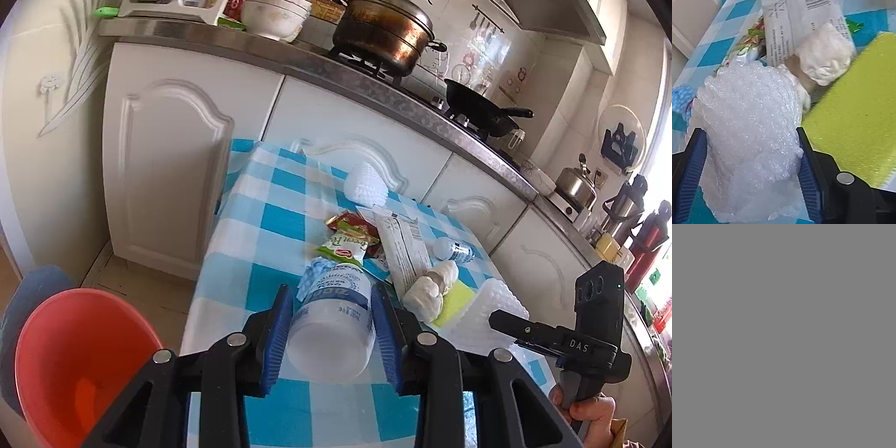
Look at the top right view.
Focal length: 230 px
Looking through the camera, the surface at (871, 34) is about 22 cm away.
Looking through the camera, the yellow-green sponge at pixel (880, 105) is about 15 cm away.
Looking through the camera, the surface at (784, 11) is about 24 cm away.
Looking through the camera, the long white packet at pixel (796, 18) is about 23 cm away.
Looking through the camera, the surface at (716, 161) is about 10 cm away.
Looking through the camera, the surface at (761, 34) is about 27 cm away.
